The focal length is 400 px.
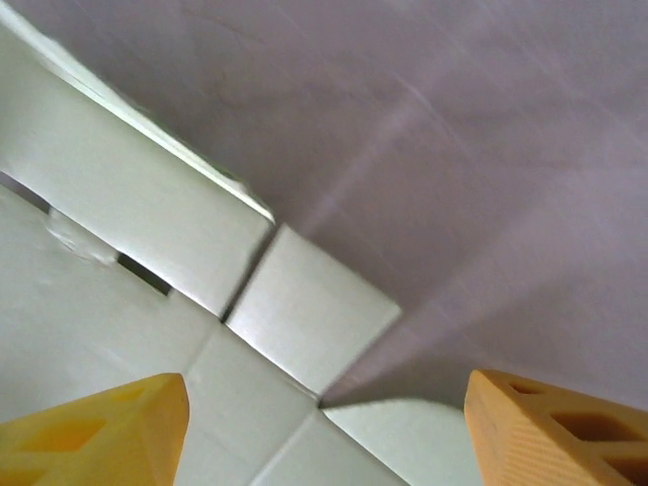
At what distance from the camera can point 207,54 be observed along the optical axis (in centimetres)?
11.0

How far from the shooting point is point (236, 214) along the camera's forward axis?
11.8 centimetres

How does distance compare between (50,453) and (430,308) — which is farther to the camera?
(430,308)

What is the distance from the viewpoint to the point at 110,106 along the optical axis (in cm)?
11.4

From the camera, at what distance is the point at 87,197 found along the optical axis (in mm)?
121

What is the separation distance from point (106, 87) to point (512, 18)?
11.0cm

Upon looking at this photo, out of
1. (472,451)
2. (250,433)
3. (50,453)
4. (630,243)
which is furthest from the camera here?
(250,433)

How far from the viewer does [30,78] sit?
0.12m

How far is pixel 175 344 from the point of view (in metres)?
0.14

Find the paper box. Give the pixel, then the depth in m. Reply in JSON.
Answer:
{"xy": [304, 314], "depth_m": 0.119}

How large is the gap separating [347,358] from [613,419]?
0.215 ft

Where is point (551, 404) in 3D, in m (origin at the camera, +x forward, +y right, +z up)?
(0.072, 0.042, -0.029)

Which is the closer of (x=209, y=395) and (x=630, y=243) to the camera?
(x=630, y=243)

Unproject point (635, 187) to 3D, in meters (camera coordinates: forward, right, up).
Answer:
(0.087, 0.070, 0.012)

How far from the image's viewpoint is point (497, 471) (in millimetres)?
78

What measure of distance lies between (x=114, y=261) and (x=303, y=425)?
0.08 m

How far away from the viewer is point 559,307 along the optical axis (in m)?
0.10

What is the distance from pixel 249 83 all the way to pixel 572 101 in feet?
0.26
